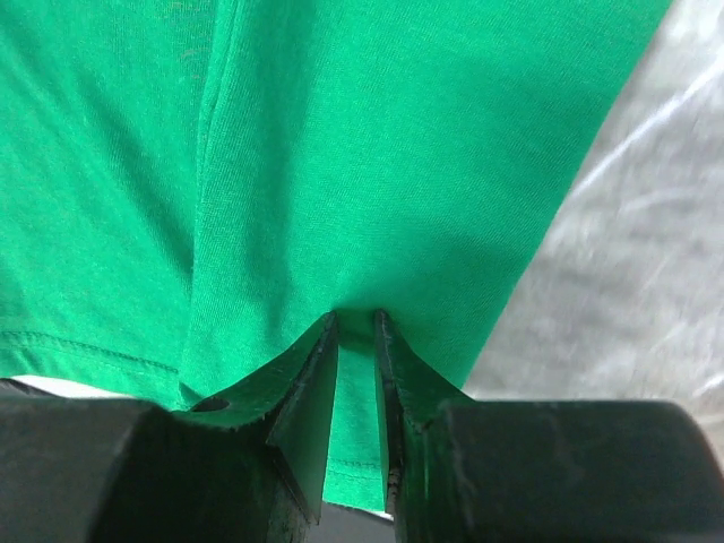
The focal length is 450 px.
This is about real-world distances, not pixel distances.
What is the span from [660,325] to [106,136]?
0.579 ft

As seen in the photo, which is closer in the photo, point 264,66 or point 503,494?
point 503,494

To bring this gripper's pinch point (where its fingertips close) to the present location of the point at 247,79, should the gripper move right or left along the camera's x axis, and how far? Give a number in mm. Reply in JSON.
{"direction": "left", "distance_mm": 28}

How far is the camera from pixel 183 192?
0.140 m

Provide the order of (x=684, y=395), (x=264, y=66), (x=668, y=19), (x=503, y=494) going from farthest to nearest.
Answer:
1. (x=684, y=395)
2. (x=264, y=66)
3. (x=668, y=19)
4. (x=503, y=494)

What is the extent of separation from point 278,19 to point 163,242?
80mm

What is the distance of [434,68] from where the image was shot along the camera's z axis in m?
0.112

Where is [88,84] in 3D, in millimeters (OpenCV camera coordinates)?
(-83, -54, 129)

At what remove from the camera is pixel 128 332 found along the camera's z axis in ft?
0.563

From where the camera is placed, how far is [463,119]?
11.5 cm

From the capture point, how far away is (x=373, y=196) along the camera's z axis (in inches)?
5.10

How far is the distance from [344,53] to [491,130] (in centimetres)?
4.3

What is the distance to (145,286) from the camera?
6.24 inches

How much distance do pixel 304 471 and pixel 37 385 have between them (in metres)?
0.194

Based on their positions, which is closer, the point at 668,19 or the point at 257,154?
the point at 668,19

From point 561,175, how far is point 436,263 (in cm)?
4.2

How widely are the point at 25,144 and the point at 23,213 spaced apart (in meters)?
0.027

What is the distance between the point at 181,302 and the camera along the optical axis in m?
0.157

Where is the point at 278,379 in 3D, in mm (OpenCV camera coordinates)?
(-19, 22, 90)

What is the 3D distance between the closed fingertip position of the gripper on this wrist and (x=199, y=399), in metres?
0.074

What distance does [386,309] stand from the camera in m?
0.146

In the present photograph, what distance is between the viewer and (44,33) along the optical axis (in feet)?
0.404

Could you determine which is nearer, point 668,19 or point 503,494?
point 503,494

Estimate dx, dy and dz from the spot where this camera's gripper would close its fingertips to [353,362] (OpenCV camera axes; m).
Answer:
(-0.001, 0.015, 0.009)

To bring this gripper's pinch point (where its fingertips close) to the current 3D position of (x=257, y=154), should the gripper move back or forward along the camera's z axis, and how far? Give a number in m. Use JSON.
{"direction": "back", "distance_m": 0.022}

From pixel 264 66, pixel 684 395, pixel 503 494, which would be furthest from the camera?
pixel 684 395

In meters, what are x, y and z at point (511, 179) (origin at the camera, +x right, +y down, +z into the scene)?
(0.038, -0.024, 0.119)
